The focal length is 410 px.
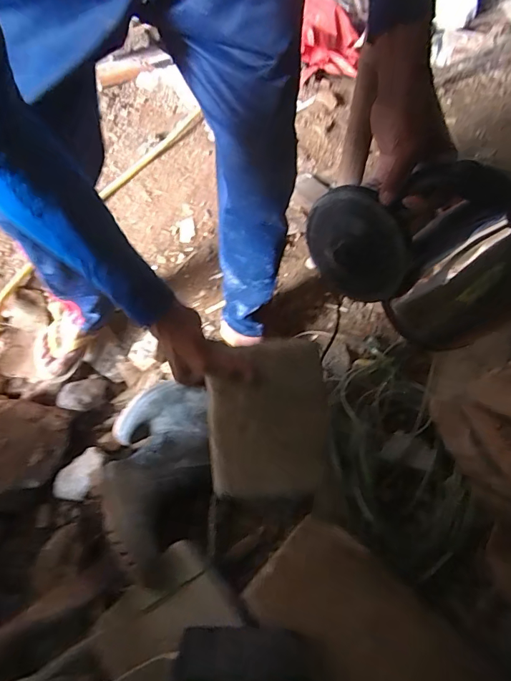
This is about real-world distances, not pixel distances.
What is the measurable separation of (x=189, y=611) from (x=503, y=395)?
69.7 cm

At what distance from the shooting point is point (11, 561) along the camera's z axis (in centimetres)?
81.7

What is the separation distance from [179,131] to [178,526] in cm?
123.9

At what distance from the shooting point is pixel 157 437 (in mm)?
862

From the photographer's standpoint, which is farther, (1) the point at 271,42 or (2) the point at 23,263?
(2) the point at 23,263

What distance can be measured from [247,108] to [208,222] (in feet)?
2.32

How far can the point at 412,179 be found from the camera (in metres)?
0.45

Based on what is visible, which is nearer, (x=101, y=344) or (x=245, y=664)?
(x=245, y=664)

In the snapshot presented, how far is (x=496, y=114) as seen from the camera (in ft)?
5.22

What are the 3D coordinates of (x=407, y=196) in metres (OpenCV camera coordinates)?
(0.166, -0.158, 0.450)

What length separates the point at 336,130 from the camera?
1.41 m

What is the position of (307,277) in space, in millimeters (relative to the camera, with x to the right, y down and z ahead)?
(141, -172, 1118)

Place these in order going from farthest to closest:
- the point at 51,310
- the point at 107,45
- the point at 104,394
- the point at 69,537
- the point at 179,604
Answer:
the point at 51,310 → the point at 104,394 → the point at 69,537 → the point at 179,604 → the point at 107,45

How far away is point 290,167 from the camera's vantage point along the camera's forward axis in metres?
0.60

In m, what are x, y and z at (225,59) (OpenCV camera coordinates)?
(-0.035, -0.334, 0.488)

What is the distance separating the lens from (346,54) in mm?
1723

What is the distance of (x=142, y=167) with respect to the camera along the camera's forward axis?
1319 millimetres

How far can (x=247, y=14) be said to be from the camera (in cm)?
45.9

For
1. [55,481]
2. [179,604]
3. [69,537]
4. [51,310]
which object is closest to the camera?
[179,604]

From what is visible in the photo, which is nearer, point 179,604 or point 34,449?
point 179,604

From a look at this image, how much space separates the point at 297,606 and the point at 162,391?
45.1 cm

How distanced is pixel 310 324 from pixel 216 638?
66.9cm

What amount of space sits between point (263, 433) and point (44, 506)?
59.5 centimetres
